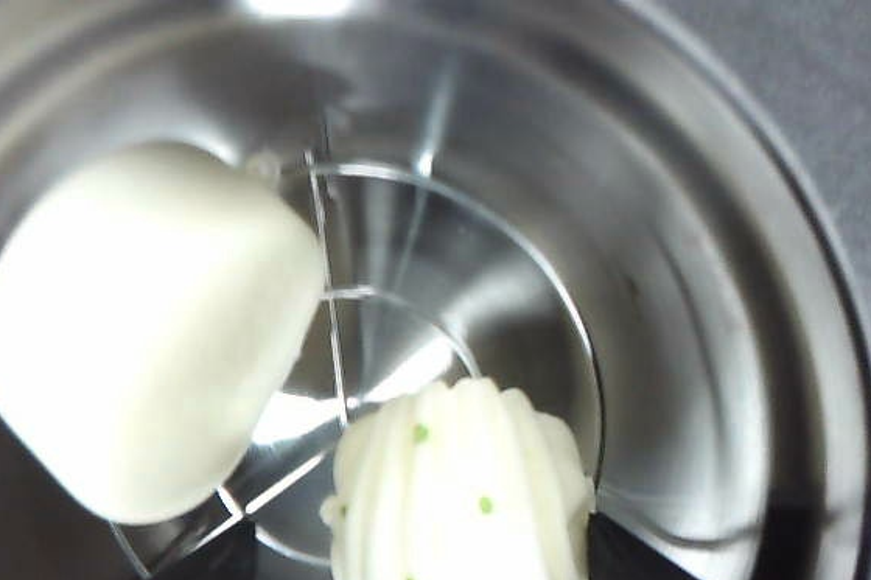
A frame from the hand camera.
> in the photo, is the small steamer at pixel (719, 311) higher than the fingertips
yes
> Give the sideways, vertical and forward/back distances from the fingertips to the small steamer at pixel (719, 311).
7.0 cm to the right, then 2.5 cm up, then 5.6 cm forward
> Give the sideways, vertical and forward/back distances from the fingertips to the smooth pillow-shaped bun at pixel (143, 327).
4.2 cm to the left, then 4.0 cm up, then 0.4 cm back
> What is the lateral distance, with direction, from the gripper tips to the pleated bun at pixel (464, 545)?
0.6 cm to the right
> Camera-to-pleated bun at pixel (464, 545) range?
approximately 11.9 cm
